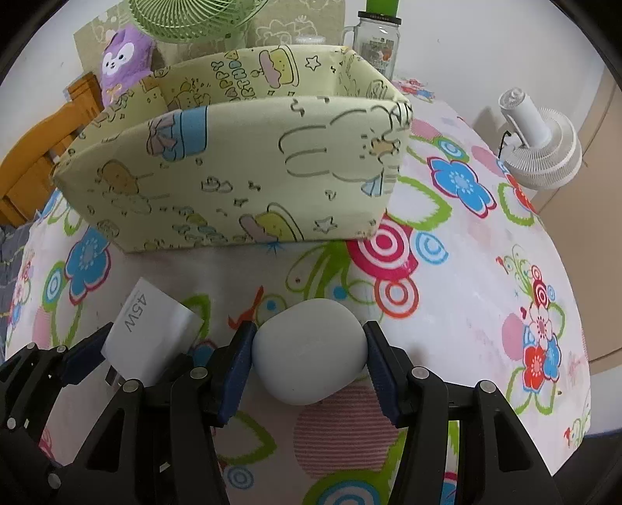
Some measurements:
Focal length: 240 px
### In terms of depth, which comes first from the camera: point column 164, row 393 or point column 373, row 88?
point column 164, row 393

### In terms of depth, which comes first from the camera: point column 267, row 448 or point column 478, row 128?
point column 267, row 448

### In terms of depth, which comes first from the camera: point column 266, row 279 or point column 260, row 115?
point column 260, row 115

